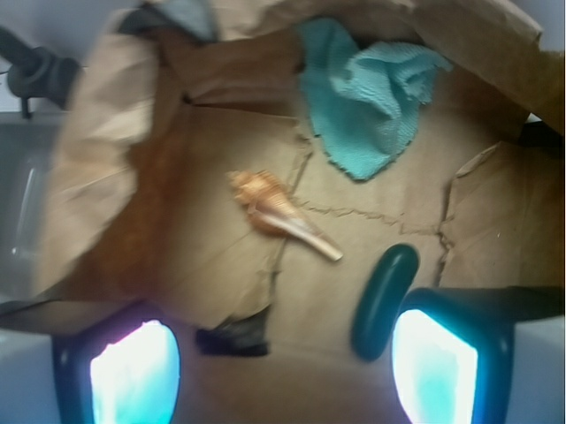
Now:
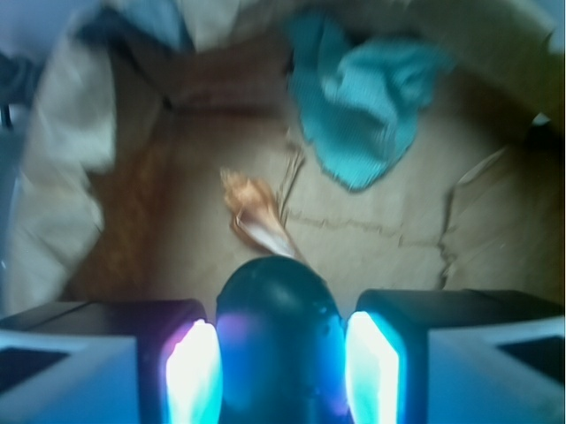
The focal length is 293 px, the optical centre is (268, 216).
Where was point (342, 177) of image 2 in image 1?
[347, 169]
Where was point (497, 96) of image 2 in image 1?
[492, 96]
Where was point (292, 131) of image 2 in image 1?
[301, 125]
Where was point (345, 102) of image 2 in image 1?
[352, 98]
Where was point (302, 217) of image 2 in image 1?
[309, 206]
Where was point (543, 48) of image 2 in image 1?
[534, 46]
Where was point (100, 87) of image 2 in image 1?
[140, 72]
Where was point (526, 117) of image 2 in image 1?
[520, 116]
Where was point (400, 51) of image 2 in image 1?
[403, 52]
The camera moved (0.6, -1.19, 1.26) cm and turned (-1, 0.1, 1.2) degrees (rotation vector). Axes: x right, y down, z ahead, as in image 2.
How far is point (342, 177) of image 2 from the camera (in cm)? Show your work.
Same point in image 1: (347, 169)
Lens distortion: small
Without the rotation = (347, 169) rotated by (1, -0.1, -1.2) degrees = (346, 162)
Parallax in y = 162 - 177 = -15 px
Pixels from centre = 162 - 216 = -54 px
Depth = (focal length * move down - pixels from centre * move ahead) / parallax = (293 * (-1.19) - (-54) * 1.26) / (-15) = (-348.67 - (-68.04)) / (-15) = -280.63 / (-15) = 18.7 cm
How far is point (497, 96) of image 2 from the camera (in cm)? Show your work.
Same point in image 1: (492, 96)
Lens distortion: too large to triangulate
Depth ≈ 16.3 cm
